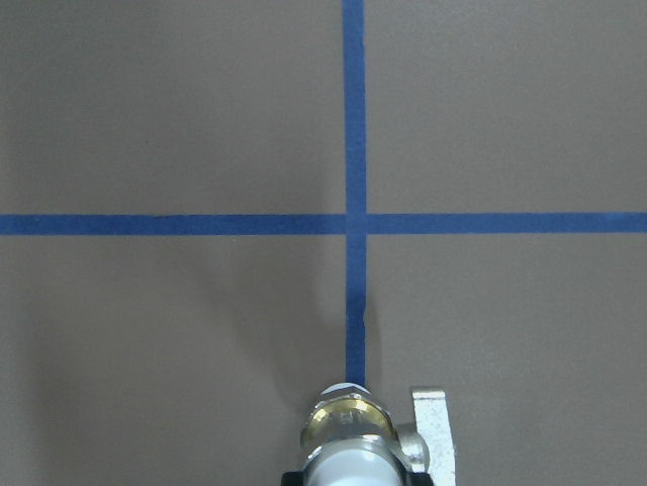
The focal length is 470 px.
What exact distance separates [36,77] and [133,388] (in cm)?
15.6

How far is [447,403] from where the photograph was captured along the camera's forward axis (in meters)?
0.24

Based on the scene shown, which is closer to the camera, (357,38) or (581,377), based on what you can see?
(357,38)

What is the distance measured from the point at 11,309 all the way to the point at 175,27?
0.16m

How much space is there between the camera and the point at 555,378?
0.24 m

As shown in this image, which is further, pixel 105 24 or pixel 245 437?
pixel 245 437

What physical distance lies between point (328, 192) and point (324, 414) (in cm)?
10.0

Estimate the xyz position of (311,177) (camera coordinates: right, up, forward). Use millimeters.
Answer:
(-6, 32, 225)

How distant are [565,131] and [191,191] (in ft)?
0.59

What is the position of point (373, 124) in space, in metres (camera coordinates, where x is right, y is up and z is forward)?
(0.024, 0.057, 0.222)

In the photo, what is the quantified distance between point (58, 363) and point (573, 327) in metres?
0.26

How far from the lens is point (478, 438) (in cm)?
24.2

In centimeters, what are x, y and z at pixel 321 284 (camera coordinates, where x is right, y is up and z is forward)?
(-0.1, -1.9, 23.1)

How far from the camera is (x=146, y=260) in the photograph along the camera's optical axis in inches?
8.99

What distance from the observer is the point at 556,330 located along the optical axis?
23.6 cm

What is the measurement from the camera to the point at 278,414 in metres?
0.24

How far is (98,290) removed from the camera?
0.754 feet

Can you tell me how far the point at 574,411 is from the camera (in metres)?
0.24

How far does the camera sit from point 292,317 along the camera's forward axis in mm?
233

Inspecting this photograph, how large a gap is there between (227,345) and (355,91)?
0.452 feet
